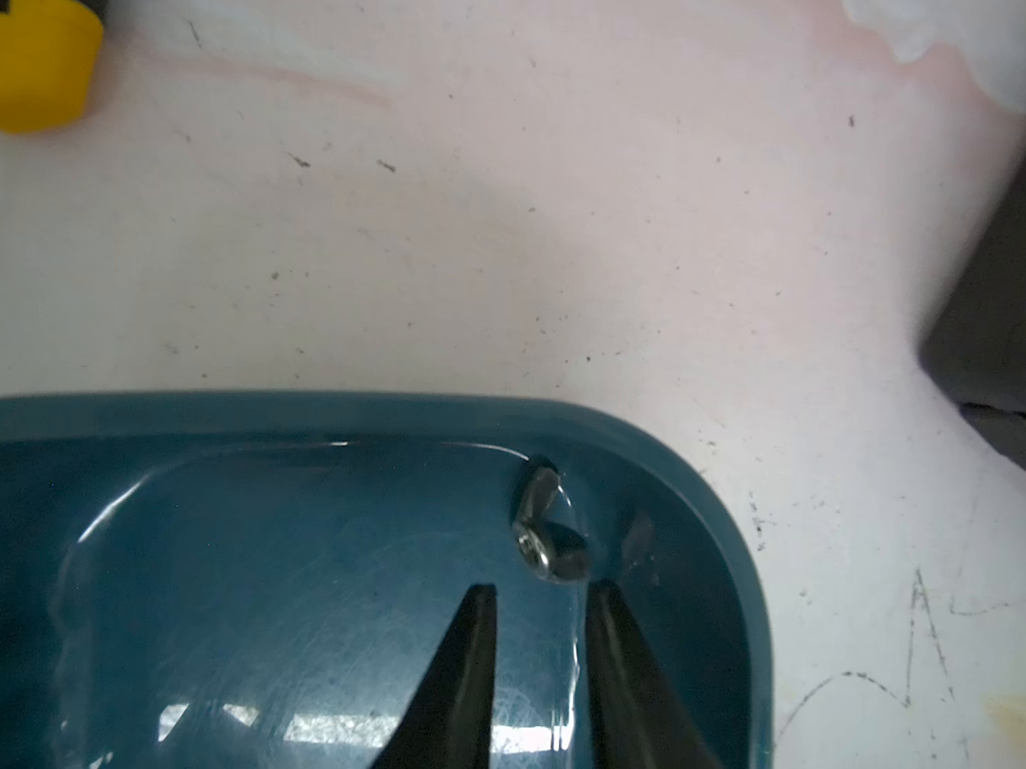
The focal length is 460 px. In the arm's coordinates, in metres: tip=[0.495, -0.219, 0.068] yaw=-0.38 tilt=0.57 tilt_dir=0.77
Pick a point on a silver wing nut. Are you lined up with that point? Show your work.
Silver wing nut: at (535, 538)
Spot straight below the gripper: (506, 539)
Offset right in the picture ≈ 0.007 m
Offset up in the picture ≈ 0.002 m
Picture right, in the arm's axes = (cos(yaw), sin(yaw)) = (cos(-0.38), sin(-0.38)) = (0.929, -0.371)
Picture up, in the arm's axes = (-sin(yaw), cos(yaw)) = (0.371, 0.929)
Move = offset right × picture right + offset up × picture up = 0.007 × (0.929, -0.371) + 0.002 × (0.371, 0.929) = (0.007, -0.001) m
New position = tip + move = (0.495, -0.219) + (0.007, -0.001) = (0.502, -0.220) m
Length of the move = √(0.007² + (-0.001)²) = 0.007 m
Lined up (within 0.02 m)? 0.007 < 0.02, so yes
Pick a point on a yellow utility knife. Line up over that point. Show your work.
Yellow utility knife: at (3, 41)
Spot straight below the gripper: (506, 539)
Offset right in the picture ≈ -0.113 m
Offset up in the picture ≈ 0.113 m
Picture right, in the arm's axes = (cos(yaw), sin(yaw)) = (cos(-0.38), sin(-0.38)) = (0.929, -0.371)
Picture up, in the arm's axes = (-sin(yaw), cos(yaw)) = (0.371, 0.929)
Move = offset right × picture right + offset up × picture up = -0.113 × (0.929, -0.371) + 0.113 × (0.371, 0.929) = (-0.063, 0.147) m
New position = tip + move = (0.495, -0.219) + (-0.063, 0.147) = (0.432, -0.072) m
Length of the move = √((-0.063)² + 0.147²) = 0.160 m
Lined up to begin with (within 0.02 m)? 0.160 ≥ 0.02, so no
